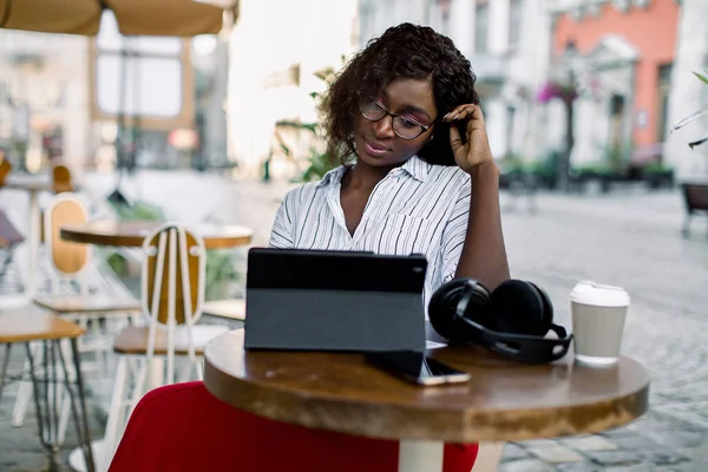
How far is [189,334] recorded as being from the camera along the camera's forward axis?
9.95ft

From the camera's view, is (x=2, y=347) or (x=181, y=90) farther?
(x=181, y=90)

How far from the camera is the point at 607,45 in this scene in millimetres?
23078

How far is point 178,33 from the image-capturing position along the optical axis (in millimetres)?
5418

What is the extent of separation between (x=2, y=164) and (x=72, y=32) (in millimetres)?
1542

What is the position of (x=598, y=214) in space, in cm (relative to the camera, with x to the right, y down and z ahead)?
(420, -37, 1448)

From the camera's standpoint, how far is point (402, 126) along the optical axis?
1.78 m

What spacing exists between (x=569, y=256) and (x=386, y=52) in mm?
7495

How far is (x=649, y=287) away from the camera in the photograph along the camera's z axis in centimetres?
721

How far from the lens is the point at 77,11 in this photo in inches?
204

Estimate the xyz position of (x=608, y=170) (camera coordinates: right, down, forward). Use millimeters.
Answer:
(6273, -1616, 20828)

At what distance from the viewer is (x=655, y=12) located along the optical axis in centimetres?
2153

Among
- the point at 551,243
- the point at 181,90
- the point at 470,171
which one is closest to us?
the point at 470,171

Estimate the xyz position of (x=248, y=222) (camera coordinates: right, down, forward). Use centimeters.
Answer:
(-126, -16, 1009)

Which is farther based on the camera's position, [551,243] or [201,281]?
[551,243]

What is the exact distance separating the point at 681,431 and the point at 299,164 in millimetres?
2278

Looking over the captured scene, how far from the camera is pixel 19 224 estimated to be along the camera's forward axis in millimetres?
11766

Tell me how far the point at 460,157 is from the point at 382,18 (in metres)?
14.7

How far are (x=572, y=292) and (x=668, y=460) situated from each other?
2.11 meters

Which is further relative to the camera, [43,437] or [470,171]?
[43,437]

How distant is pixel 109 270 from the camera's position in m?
7.41

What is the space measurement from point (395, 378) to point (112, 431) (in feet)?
7.06

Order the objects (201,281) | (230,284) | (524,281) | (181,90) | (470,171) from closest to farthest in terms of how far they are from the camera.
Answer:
1. (524,281)
2. (470,171)
3. (201,281)
4. (230,284)
5. (181,90)
